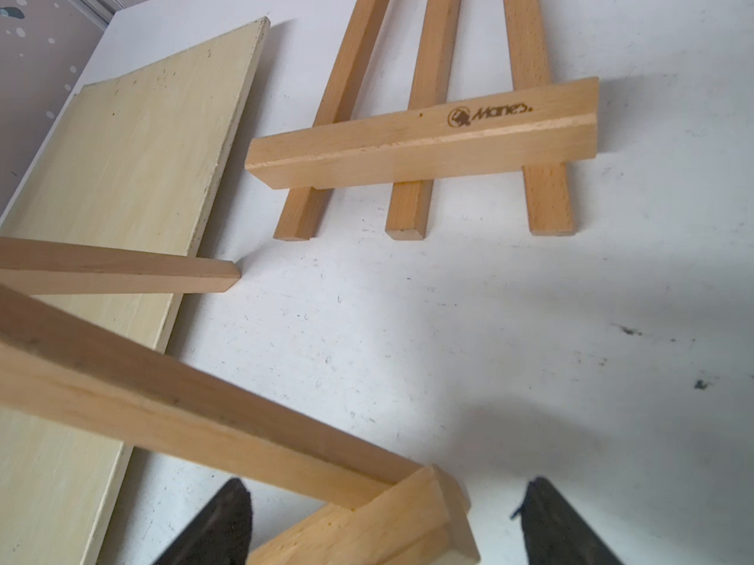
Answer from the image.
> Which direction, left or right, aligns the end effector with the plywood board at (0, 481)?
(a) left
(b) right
(a) left
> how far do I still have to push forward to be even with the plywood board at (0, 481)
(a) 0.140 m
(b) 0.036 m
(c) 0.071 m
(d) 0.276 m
(a) 0.140 m
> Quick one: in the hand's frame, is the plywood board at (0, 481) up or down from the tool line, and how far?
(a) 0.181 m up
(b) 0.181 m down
(b) 0.181 m down
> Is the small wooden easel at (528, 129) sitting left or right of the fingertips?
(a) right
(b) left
(a) right
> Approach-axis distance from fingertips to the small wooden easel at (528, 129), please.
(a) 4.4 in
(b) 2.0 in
(a) 4.4 in
